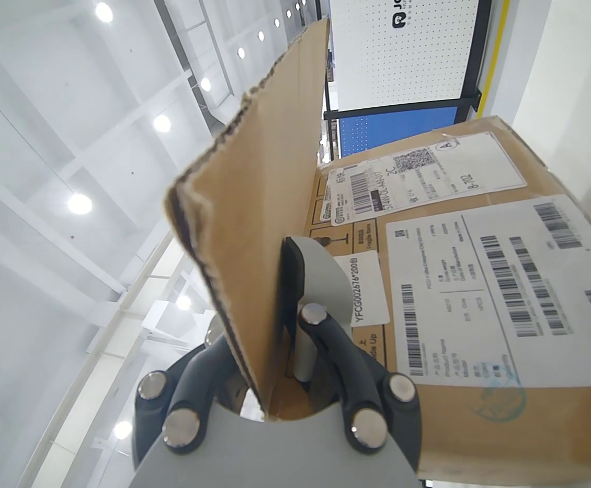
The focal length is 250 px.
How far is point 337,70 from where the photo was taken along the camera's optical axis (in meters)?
1.959

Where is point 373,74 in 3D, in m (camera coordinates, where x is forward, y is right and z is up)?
(1.927, 0.579, 1.269)

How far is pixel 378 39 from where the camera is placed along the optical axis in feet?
5.737

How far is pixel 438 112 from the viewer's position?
6.696 ft

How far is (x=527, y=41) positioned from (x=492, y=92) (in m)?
0.433

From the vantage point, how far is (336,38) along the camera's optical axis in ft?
5.887

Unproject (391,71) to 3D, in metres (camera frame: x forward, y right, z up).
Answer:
(1.893, 0.708, 1.265)

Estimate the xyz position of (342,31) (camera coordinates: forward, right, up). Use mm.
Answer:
(1757, 323, 1478)

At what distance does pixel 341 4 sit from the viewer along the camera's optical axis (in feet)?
5.394

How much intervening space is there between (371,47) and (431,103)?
637 millimetres

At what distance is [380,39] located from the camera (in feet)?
5.732

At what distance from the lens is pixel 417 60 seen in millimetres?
1803

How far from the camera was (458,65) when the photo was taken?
69.88 inches

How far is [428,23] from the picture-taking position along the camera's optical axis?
5.345 feet

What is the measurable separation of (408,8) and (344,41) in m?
0.446

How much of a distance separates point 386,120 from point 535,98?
7.070ft
